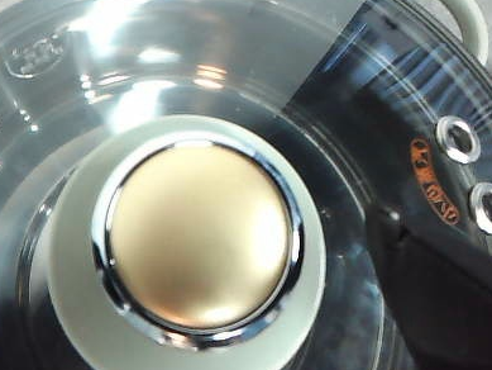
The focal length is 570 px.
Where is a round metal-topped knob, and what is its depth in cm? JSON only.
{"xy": [199, 224], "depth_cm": 12.2}
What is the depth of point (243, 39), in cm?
22.5
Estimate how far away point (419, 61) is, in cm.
20.5
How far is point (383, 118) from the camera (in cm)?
21.6
